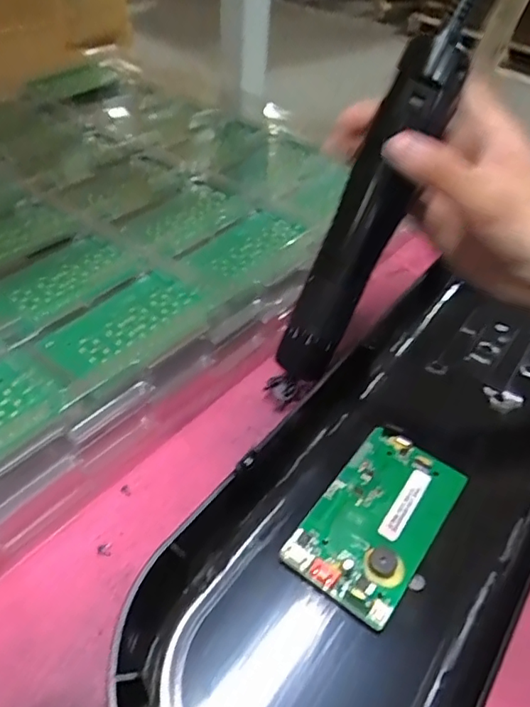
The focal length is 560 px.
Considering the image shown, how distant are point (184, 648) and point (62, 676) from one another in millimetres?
54

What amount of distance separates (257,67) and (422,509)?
55.5 centimetres

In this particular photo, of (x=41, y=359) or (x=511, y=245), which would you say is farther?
(x=41, y=359)

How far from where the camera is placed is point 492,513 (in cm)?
41.7

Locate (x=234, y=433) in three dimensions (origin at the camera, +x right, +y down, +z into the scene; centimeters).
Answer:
(-2.0, 5.0, 35.2)

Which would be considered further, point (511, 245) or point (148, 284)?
point (148, 284)

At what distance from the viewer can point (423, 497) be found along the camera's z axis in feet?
1.027

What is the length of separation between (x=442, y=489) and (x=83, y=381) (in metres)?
0.212

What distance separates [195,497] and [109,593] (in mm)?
68

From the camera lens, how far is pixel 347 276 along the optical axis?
328 mm

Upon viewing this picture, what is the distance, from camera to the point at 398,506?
0.309 metres

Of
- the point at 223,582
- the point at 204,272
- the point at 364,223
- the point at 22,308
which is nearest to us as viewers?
the point at 223,582

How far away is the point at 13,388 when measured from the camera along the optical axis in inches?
12.09

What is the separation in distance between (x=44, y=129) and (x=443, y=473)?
0.499 m

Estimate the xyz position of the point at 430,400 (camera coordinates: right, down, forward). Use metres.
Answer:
(0.134, 0.037, 0.449)

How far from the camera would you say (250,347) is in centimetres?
38.8

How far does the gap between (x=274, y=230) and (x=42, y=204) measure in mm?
186

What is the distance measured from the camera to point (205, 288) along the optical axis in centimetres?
38.1

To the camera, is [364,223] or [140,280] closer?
[364,223]

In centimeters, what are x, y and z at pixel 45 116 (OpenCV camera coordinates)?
(-22.4, -24.2, 57.0)

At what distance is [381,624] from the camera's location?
0.262 m

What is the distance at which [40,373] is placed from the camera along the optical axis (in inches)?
12.44

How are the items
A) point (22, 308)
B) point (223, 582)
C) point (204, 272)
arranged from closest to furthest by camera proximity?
point (223, 582) → point (22, 308) → point (204, 272)
